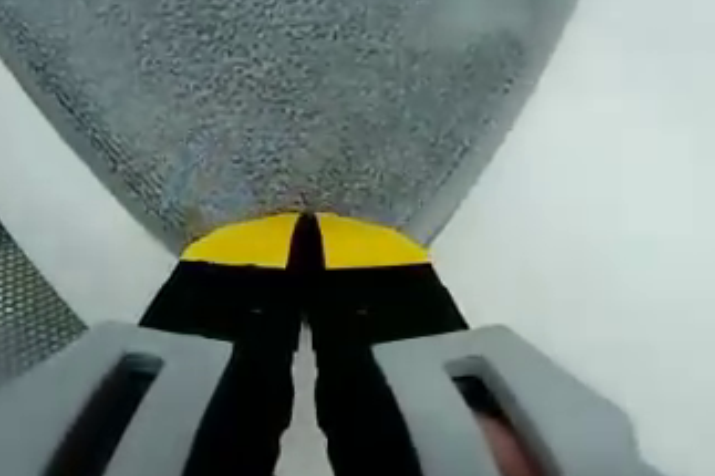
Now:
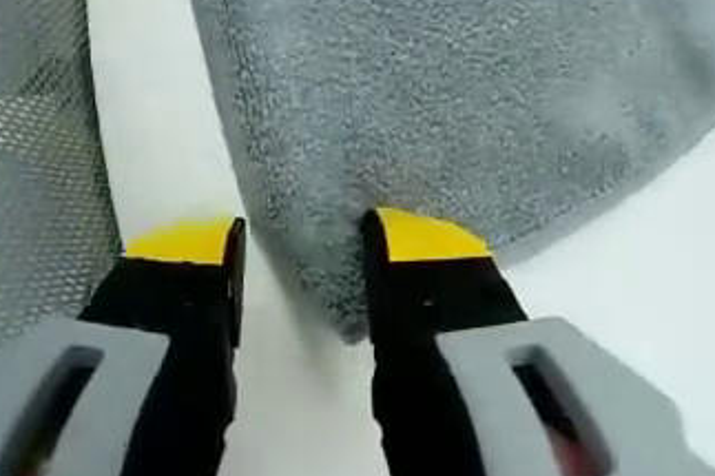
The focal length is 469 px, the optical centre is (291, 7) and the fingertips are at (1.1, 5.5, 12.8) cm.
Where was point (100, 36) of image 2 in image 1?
out of view
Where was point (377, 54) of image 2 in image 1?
[227, 79]
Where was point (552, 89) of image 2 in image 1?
[411, 20]
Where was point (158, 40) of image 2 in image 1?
[37, 174]
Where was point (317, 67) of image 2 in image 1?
[180, 124]
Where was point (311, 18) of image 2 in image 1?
[151, 81]
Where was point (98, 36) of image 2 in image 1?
out of view
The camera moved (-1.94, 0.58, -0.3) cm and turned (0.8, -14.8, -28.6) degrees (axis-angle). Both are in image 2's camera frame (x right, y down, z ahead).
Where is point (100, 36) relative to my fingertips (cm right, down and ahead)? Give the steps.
Match in image 1: out of view, so can't triangulate
Estimated depth: about 14.8 cm
Right of the camera: about -6.4 cm
Down from the camera: about 1.0 cm
Offset = (right, down, depth) - fingertips = (-6.4, 1.0, 14.8) - (1.1, 5.5, 12.8) = (-7.5, -4.5, 2.0) cm
Is that point where the fingertips would close? no
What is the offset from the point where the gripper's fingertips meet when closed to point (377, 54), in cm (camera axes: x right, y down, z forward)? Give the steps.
Match in image 1: (227, 79)
Lens distortion: small
Without the rotation = (227, 79) rotated by (-0.8, 14.8, 28.6) degrees = (316, 75)
Disparity in x = 316 - 377 = -61 px
Pixels from centre = 316 - 291 = 25 px
Depth = (focal length * move right - pixels from centre * move ahead) / disparity = (469 * (-1.94) - 25 * (-0.3)) / (-61) = (-909.86 - (-7.5)) / (-61) = -902.36 / (-61) = 14.8 cm
Right of the camera = (x - centre x) * depth / focal length = (377 - 291) * 14.8 / 469 = 2.7 cm
Down from the camera = (y - centre y) * depth / focal length = (54 - 7) * 14.8 / 469 = 1.5 cm
Offset = (right, down, depth) - fingertips = (2.7, 1.5, 14.8) - (1.1, 5.5, 12.8) = (1.6, -4.0, 2.0) cm
Is that point where the fingertips would close? no
